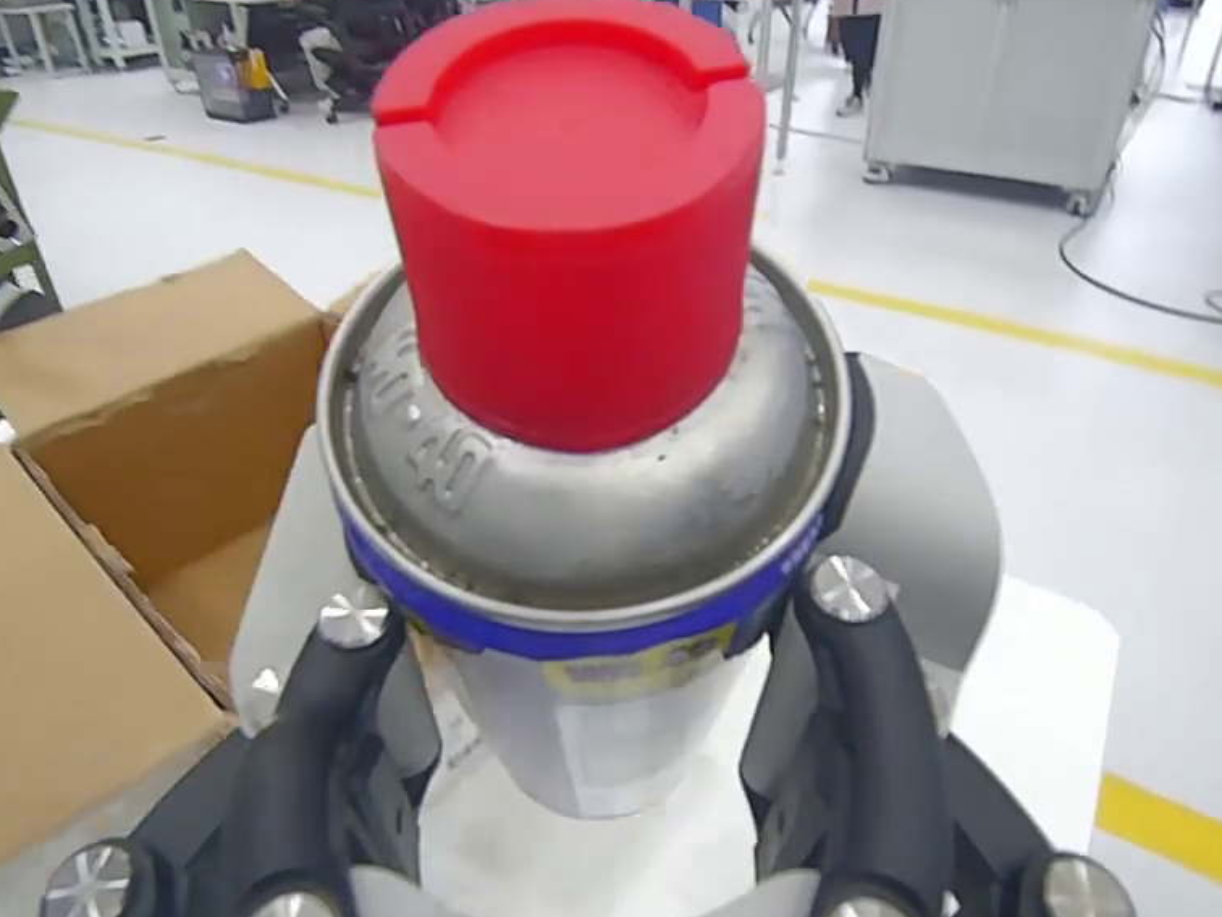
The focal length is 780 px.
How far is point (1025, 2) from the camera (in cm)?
278.7
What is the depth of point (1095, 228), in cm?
294.5
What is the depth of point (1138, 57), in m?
2.695
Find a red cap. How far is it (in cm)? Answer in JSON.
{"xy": [564, 149], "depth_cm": 6.7}
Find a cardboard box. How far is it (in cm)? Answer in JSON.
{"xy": [18, 623], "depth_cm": 36.1}
